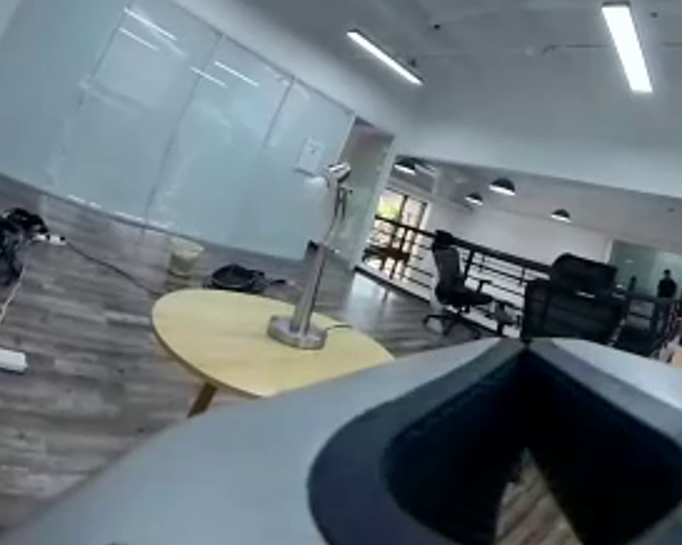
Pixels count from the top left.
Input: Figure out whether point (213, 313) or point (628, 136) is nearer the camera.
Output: point (213, 313)
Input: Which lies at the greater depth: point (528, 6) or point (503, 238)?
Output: point (503, 238)
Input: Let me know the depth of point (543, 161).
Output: 4.14 meters
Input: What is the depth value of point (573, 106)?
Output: 3.79 meters
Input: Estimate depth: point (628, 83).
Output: 3.18 meters
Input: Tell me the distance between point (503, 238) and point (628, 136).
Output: 3.08 meters
